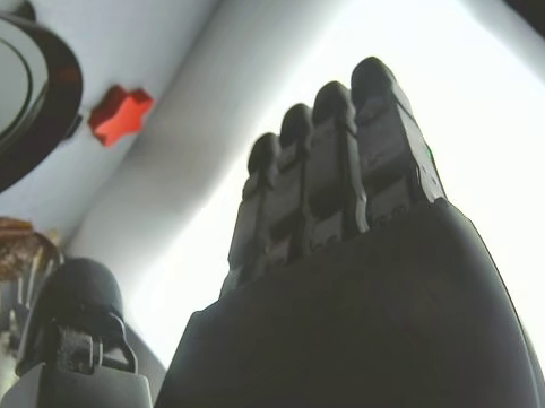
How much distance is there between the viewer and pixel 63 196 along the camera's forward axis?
0.34 meters

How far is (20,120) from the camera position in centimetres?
22.4

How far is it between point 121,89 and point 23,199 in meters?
0.13

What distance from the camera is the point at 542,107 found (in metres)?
0.28

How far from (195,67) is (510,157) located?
10.66 inches

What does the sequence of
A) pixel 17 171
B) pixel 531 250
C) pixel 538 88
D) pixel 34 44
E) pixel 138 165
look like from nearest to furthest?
pixel 34 44
pixel 17 171
pixel 538 88
pixel 531 250
pixel 138 165

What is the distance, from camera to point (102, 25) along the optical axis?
0.22 m

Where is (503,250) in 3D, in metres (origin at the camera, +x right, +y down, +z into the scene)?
(0.199, 0.040, 0.324)

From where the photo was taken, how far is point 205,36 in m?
0.31

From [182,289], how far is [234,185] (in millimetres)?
148

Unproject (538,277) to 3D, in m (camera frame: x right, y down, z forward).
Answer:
(0.228, 0.063, 0.321)

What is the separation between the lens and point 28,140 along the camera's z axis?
234 millimetres

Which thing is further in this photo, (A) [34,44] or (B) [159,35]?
(B) [159,35]

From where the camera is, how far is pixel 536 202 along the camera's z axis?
30.0cm

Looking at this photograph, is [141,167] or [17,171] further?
[141,167]

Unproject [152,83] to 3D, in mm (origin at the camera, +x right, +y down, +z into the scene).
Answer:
(-102, -103, 307)

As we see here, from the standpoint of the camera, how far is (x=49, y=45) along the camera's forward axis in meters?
0.18

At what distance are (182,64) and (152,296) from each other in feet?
0.88

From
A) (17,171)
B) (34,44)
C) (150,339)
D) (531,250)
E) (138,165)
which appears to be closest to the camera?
(34,44)

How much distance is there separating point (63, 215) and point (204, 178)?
15.1cm

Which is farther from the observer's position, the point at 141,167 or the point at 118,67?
the point at 141,167

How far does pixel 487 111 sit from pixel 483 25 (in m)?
0.06

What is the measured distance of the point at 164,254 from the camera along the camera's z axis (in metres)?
0.41
